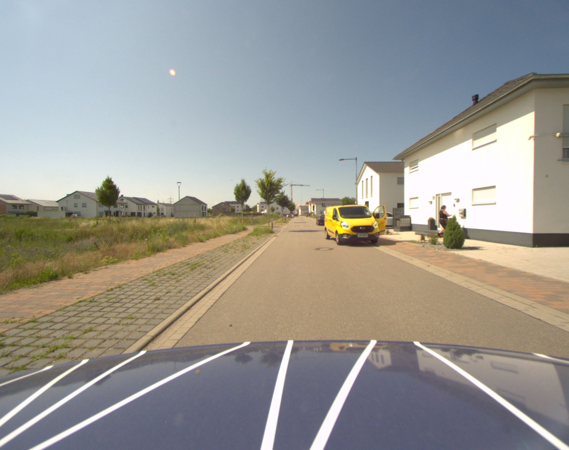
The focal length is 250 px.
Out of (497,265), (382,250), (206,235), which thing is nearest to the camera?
(497,265)

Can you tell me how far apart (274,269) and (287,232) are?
51.3 ft

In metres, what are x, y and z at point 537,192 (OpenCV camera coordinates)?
(8.97, -1.15, 8.41)

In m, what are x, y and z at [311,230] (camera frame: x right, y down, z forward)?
(2.71, 0.49, 24.39)

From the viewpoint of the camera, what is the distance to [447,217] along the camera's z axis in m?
11.9

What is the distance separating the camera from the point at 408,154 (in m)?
17.2

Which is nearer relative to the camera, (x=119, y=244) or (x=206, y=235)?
(x=119, y=244)

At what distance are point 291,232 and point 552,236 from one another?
54.5ft

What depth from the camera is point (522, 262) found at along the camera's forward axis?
713cm

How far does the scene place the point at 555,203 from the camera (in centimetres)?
840

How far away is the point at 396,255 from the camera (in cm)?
916

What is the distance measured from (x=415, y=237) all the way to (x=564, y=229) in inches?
253

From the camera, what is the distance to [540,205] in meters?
8.43

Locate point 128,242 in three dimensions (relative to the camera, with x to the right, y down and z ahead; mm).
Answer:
(-7377, 824, 11911)

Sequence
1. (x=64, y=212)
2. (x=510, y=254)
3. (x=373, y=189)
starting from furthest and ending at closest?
(x=64, y=212)
(x=373, y=189)
(x=510, y=254)

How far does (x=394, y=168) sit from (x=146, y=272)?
82.5ft

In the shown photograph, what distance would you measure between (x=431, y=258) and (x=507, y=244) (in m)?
4.23

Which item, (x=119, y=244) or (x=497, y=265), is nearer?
(x=497, y=265)

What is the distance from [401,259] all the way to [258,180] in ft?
55.4

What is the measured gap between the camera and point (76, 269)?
648cm

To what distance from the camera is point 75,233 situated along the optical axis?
67.5ft

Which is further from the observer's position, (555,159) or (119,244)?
(119,244)

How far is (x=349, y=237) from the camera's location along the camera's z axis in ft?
36.5
